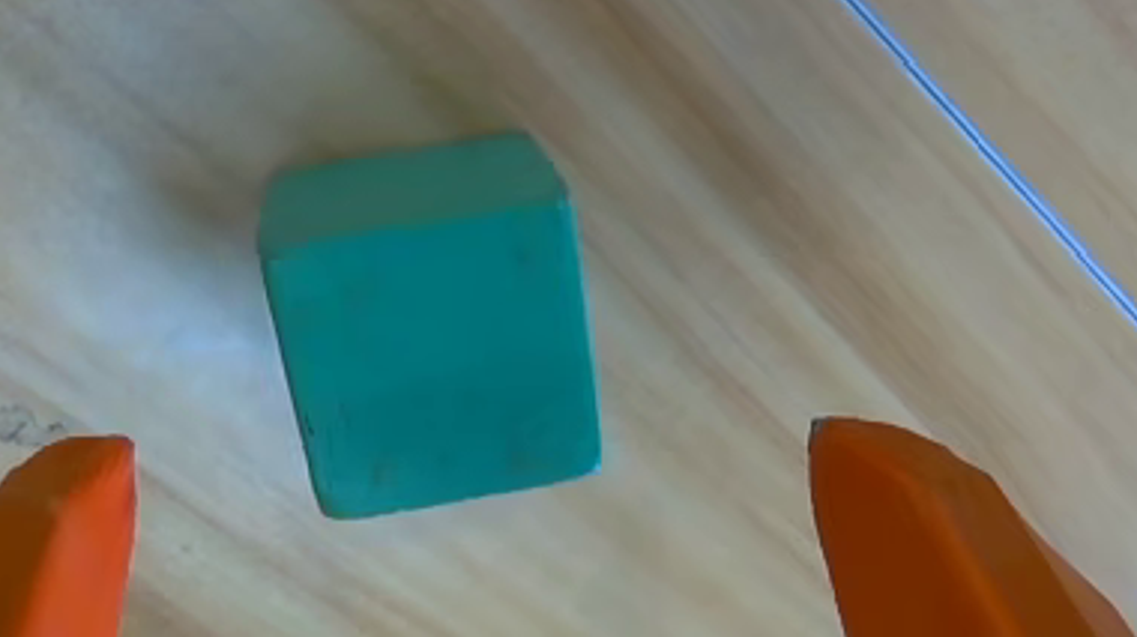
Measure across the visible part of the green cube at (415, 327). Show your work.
Actual size ~ 3.9 cm
Edges: (281, 352), (581, 297)
Size in pixels = sqrt((581 - 281)**2 + (352 - 297)**2) = 305 px
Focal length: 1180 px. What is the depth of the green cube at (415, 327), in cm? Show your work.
Depth = focal length * actual size / size in pixels = 1180 * 3.9 / 305 = 15.1 cm
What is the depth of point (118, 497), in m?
0.130
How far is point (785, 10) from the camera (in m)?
0.175
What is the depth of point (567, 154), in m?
0.183
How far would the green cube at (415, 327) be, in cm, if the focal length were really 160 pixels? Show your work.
Depth = focal length * actual size / size in pixels = 160 * 3.9 / 305 = 2.0 cm
